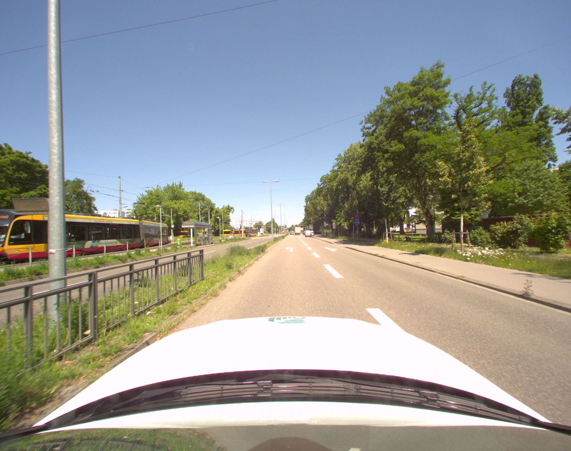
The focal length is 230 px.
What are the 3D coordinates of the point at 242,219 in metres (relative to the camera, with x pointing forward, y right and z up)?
(57.96, -10.89, 1.55)

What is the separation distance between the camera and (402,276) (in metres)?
7.57

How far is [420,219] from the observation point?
1977 inches

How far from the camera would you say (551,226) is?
36.2 ft

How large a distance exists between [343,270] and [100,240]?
22016 mm

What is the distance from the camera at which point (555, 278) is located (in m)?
6.36

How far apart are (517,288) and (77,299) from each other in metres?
8.61

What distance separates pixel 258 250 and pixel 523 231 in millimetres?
14707

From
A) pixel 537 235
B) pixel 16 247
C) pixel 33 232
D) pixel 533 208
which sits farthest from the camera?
pixel 533 208

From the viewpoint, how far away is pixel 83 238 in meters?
19.1

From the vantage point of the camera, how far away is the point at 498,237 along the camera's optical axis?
45.7ft

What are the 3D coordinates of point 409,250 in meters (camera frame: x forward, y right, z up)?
(15.11, 8.14, -1.60)

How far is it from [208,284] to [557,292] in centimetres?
814

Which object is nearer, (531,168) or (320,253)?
(320,253)

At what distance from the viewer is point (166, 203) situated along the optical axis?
77820 millimetres

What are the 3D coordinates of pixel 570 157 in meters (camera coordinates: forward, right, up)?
(14.54, 17.74, 4.15)

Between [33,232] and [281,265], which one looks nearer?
[281,265]

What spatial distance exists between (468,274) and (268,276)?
21.0 feet

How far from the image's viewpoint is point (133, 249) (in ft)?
88.4

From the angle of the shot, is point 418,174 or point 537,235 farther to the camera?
point 418,174

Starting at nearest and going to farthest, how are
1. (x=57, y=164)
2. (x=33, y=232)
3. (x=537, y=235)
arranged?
(x=57, y=164) → (x=537, y=235) → (x=33, y=232)

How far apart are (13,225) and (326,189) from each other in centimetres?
4927

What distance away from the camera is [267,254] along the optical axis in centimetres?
1603
